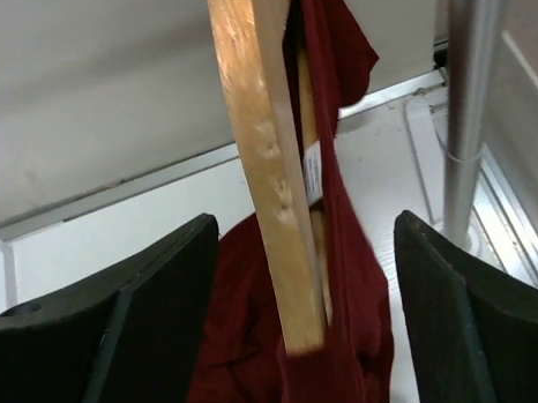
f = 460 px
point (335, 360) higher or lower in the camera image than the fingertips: Lower
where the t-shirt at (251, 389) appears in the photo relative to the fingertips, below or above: Below
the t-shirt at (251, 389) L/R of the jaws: Left
